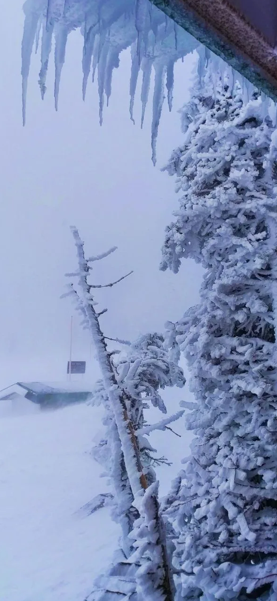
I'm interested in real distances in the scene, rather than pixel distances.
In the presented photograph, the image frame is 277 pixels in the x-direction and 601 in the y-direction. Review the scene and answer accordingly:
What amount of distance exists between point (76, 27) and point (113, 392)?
20.7 ft

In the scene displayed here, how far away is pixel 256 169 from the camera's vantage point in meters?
7.60

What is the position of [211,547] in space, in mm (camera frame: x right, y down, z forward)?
(1111, 3728, 6156)

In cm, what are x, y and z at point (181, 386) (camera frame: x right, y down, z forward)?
(96, 193, 913)

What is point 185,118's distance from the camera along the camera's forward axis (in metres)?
9.02

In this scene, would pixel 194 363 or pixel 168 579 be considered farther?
pixel 194 363

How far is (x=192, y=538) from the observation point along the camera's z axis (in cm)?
641

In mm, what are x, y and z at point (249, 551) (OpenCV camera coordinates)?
(1654, 3732, 6055)

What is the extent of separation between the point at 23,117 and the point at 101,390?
667 cm

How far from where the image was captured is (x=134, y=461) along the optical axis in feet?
21.9

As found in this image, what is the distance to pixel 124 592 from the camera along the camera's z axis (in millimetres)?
3998

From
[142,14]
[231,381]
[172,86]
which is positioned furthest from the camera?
[231,381]

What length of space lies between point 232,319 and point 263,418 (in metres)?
1.75

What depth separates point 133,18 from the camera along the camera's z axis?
1851 millimetres

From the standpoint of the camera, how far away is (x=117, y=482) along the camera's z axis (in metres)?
7.92

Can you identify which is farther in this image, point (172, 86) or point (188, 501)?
point (188, 501)

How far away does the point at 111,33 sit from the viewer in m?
2.07

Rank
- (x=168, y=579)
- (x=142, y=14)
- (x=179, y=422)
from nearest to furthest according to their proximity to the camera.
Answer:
(x=142, y=14)
(x=168, y=579)
(x=179, y=422)

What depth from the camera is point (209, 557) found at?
6.11m

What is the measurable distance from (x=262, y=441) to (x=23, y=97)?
5.72 meters

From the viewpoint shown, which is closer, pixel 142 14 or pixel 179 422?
pixel 142 14

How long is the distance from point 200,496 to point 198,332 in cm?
270

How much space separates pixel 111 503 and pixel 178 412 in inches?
116
